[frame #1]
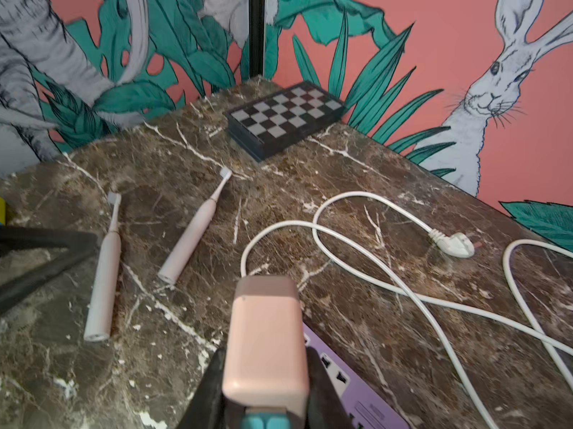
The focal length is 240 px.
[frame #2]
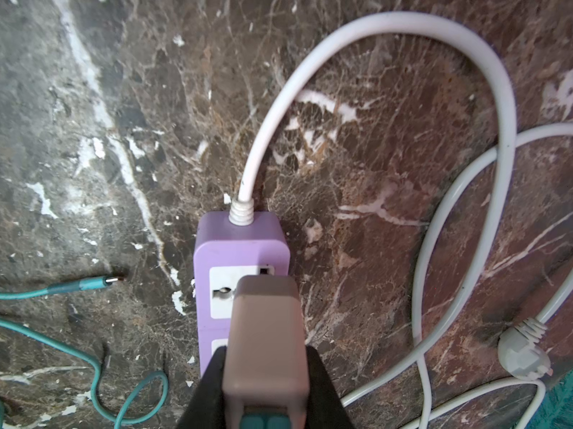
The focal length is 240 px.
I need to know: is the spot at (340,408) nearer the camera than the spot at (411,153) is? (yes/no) yes
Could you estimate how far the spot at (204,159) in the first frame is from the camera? 45.2 cm
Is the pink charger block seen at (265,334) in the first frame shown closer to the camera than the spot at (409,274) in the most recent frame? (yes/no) yes
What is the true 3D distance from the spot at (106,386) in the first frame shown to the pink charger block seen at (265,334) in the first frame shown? 27.1 cm
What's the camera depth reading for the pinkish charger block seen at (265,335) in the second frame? 7.8 cm
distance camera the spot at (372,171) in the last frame 15.0 cm
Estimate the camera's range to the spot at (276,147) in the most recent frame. 13.0 cm
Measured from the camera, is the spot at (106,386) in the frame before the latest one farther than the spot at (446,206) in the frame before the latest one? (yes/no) no
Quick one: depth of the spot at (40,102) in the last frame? 9.7 cm
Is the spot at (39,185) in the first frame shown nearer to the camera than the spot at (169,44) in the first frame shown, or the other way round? the spot at (39,185) in the first frame shown
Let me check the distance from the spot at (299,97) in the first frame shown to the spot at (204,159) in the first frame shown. 25.5 cm
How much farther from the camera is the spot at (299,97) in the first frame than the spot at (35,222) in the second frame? 43.5 cm
